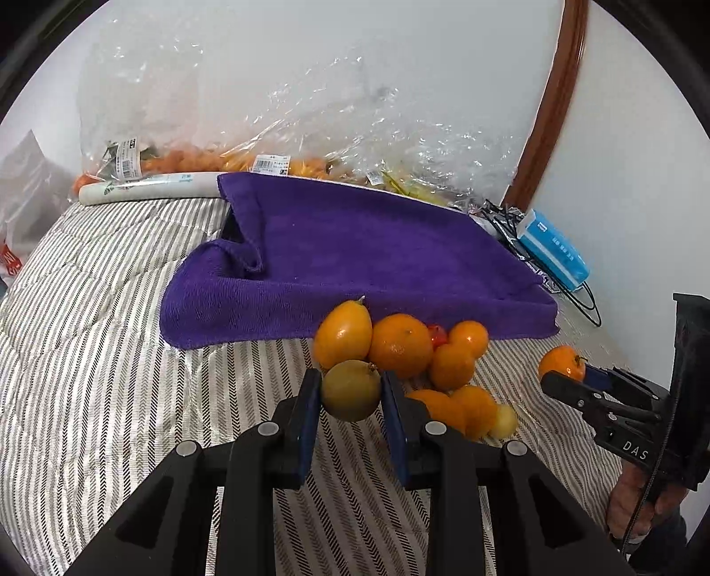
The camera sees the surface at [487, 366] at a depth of 202 mm.
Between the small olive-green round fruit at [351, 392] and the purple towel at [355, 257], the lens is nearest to the small olive-green round fruit.
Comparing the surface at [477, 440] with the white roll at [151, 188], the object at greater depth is the white roll at [151, 188].
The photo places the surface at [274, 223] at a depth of 266 mm.
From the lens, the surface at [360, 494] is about 110 mm away.
